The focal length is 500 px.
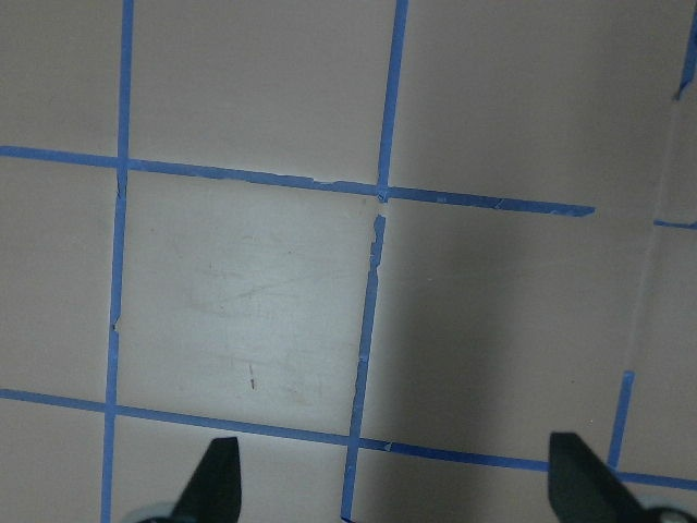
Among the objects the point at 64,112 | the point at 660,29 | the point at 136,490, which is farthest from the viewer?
the point at 136,490

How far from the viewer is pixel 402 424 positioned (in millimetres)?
474

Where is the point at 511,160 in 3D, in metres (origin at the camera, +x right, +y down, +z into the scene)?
(0.137, -0.086, 0.436)

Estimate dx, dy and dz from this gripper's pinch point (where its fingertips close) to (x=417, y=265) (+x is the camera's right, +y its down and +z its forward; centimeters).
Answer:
(4.6, -5.4, 29.3)

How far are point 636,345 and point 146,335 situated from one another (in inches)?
17.76

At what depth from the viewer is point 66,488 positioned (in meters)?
0.506

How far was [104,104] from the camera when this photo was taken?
452 millimetres

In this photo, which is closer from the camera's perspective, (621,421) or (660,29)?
(660,29)

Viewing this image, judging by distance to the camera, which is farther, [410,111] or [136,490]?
[136,490]

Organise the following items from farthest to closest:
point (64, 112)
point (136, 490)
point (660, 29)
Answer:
point (136, 490)
point (64, 112)
point (660, 29)

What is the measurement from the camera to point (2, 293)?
0.483m

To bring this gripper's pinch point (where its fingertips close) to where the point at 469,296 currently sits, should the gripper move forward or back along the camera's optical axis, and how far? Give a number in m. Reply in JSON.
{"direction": "forward", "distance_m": 0.293}

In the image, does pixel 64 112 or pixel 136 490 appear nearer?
pixel 64 112

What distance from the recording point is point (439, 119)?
1.426ft

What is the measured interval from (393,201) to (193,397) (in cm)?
26.7

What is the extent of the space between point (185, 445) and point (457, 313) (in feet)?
0.958

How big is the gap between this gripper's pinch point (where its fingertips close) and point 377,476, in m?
0.355

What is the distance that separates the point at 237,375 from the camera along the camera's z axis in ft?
1.569

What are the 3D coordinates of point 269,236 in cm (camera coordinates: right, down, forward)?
(-7.6, -2.1, 45.9)

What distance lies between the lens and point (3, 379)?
494 millimetres

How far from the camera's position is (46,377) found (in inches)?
19.33

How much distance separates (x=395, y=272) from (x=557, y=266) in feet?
0.466

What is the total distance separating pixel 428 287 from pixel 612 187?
0.179m

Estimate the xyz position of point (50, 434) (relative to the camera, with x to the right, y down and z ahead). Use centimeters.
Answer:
(-30.1, 17.3, 49.9)

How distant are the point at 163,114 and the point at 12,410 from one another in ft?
1.082

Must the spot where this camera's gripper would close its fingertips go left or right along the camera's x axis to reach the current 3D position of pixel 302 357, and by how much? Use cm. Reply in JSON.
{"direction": "left", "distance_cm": 6.0}

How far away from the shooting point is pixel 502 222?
0.443 m
